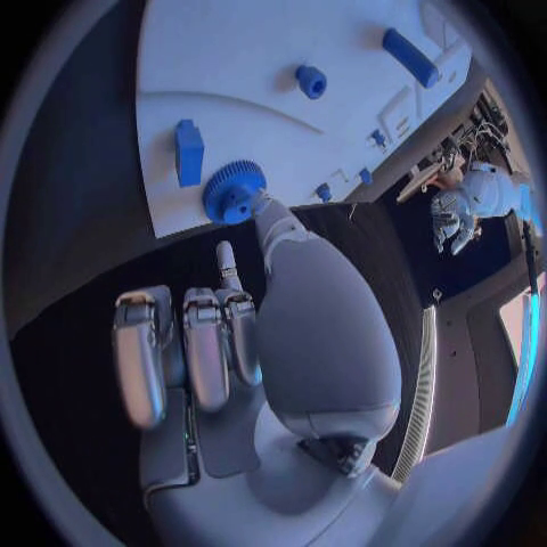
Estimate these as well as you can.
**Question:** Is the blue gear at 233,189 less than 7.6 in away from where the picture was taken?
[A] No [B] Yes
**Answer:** [B]

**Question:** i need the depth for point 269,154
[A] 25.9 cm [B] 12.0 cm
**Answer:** [B]

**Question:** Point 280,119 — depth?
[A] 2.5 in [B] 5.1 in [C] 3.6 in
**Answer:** [C]

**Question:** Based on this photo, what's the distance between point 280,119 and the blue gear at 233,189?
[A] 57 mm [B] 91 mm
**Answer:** [A]

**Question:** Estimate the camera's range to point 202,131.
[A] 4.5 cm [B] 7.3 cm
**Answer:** [B]

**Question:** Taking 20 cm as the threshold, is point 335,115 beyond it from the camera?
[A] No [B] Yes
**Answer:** [A]

